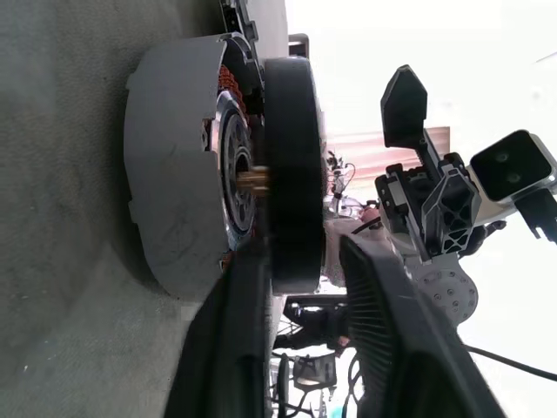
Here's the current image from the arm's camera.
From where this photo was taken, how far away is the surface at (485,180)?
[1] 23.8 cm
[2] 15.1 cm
[1] 23.8 cm
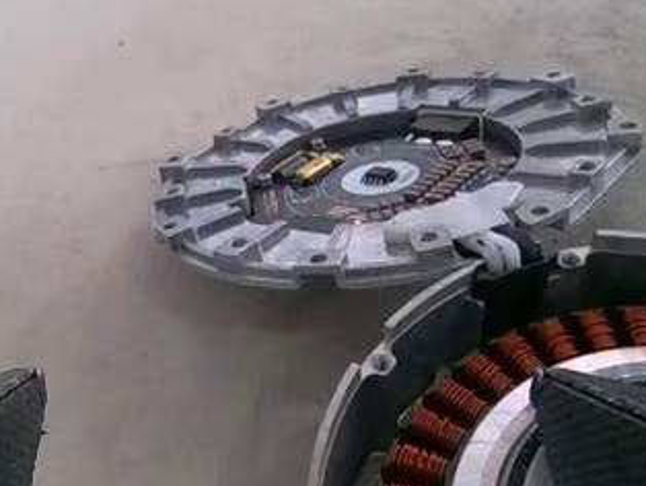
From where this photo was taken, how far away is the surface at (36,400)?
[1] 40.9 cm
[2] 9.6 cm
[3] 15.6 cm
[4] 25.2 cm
[2] 9.6 cm
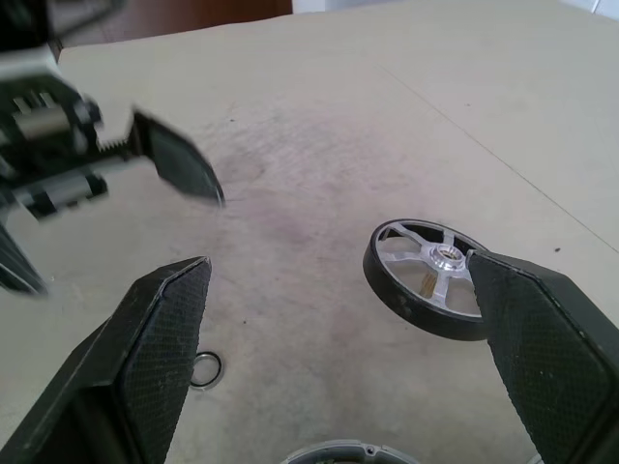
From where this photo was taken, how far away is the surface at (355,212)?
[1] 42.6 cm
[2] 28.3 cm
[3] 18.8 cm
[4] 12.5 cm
[2] 28.3 cm
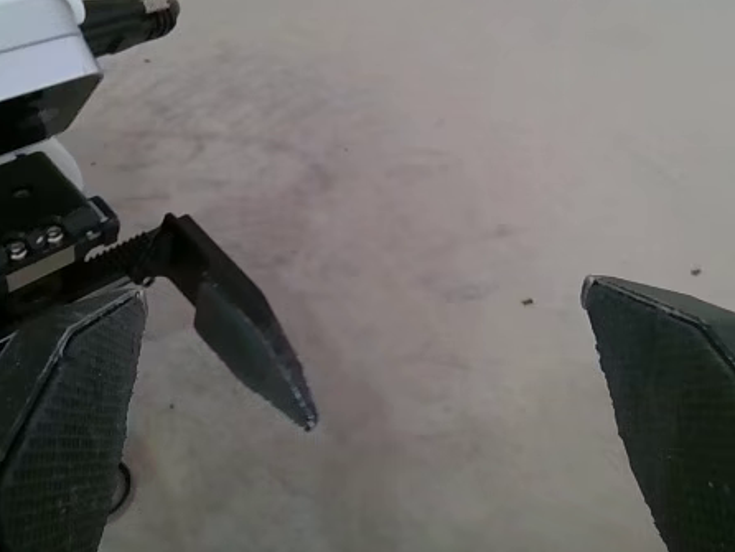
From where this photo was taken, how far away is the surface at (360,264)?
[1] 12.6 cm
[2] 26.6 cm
[2] 26.6 cm
